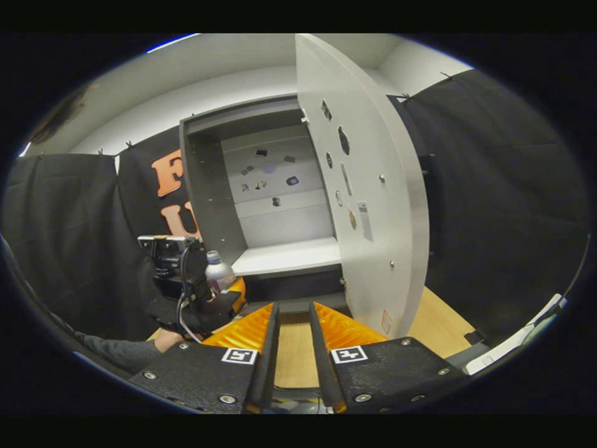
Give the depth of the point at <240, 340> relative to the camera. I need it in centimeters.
8.3

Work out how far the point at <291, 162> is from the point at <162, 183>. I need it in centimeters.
81.3

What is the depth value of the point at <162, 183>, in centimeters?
89.7

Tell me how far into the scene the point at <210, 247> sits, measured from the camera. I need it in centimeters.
50.7

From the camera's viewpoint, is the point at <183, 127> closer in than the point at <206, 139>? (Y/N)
Y

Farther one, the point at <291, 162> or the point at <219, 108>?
point at <291, 162>

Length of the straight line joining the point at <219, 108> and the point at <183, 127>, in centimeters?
12.1

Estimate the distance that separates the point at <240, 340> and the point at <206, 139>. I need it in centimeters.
68.6

